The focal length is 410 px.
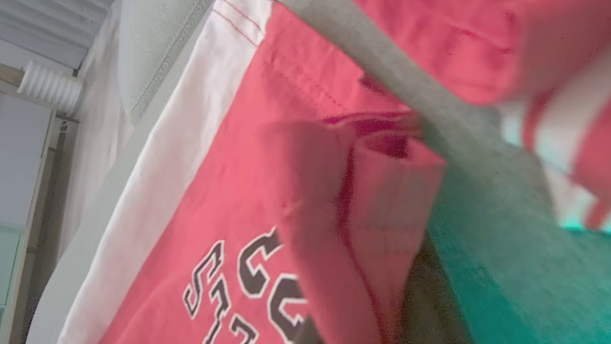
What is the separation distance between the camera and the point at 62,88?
3243 millimetres

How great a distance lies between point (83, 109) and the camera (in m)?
3.101

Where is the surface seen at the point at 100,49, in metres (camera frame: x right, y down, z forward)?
(-1.508, -0.913, 3.349)

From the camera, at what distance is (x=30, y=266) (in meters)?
2.338

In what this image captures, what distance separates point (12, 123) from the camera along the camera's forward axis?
2.702 metres

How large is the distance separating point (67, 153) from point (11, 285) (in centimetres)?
116.3

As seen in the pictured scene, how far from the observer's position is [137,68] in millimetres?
580

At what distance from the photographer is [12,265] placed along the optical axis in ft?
7.170

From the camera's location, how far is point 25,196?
2440 millimetres

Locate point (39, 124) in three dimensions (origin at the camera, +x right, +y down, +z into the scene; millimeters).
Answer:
(-1625, -295, 2819)

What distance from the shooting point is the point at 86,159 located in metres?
2.505

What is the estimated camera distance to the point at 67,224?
239.7 cm

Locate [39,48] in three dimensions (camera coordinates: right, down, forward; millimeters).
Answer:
(-2159, -1018, 3741)
